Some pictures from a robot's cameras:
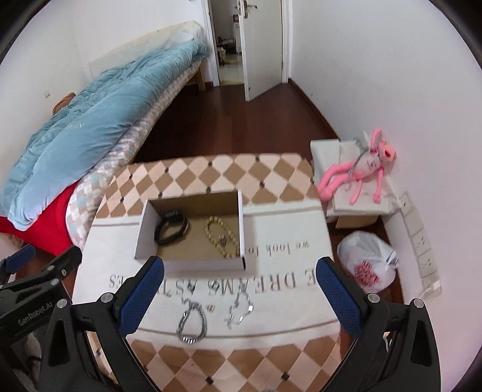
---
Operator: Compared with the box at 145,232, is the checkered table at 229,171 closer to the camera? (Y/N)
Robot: N
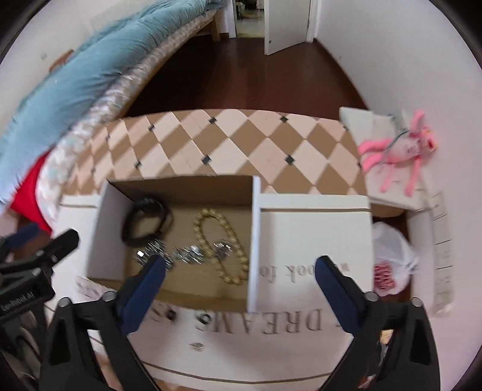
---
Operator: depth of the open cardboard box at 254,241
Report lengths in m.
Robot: 0.148
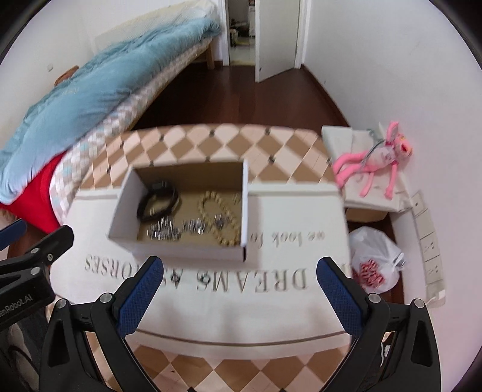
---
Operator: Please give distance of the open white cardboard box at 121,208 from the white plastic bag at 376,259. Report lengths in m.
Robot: 0.730
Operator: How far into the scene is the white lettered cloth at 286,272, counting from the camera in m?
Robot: 0.241
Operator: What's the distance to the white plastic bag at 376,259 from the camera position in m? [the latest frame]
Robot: 0.500
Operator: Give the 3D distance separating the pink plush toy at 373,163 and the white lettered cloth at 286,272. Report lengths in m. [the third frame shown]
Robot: 0.674
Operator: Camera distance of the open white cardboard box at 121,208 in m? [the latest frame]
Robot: 0.227
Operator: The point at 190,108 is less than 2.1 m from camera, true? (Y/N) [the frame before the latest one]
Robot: Y
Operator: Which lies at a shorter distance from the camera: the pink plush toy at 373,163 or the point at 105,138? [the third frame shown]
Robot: point at 105,138
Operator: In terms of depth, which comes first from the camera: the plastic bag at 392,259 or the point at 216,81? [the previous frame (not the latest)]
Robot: plastic bag at 392,259
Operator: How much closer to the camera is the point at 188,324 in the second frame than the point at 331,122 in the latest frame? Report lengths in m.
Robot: 0.979
